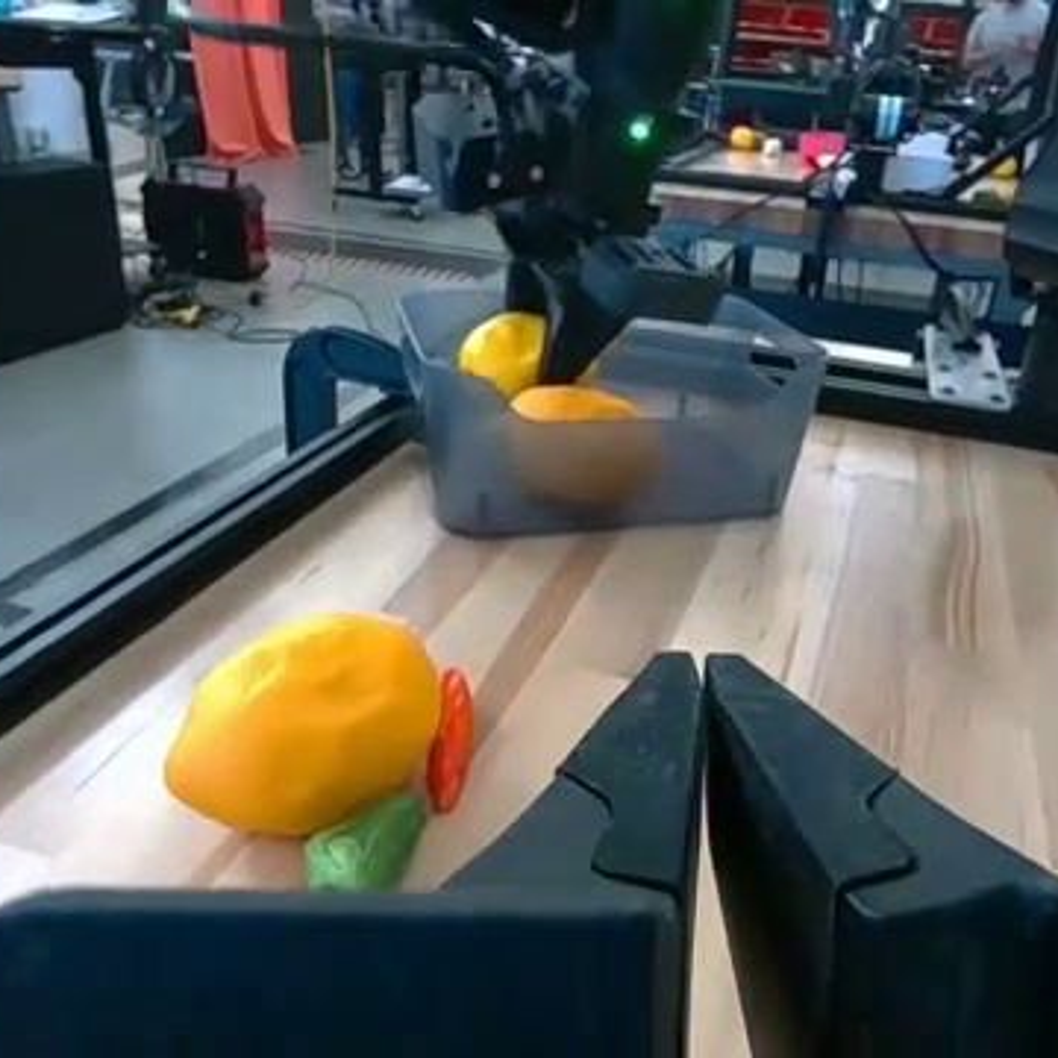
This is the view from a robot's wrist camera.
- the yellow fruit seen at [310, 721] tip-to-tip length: 75 millimetres.
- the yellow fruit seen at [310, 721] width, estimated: 53 millimetres.
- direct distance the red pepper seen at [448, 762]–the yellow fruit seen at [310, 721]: 55 millimetres.
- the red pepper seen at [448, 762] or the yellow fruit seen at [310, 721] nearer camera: The yellow fruit.
